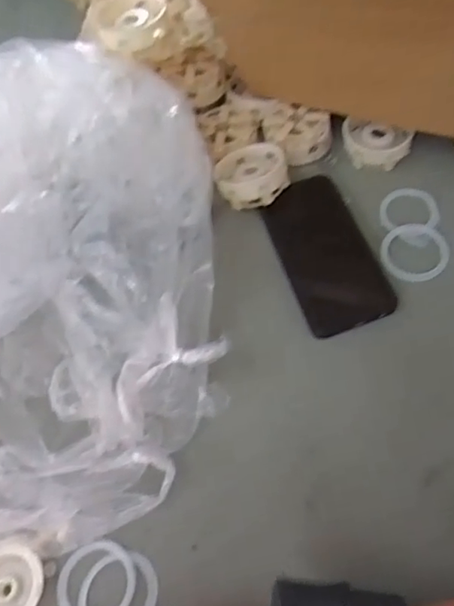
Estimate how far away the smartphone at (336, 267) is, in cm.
50.0
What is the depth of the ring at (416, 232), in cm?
49.7
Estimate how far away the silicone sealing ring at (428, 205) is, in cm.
52.0
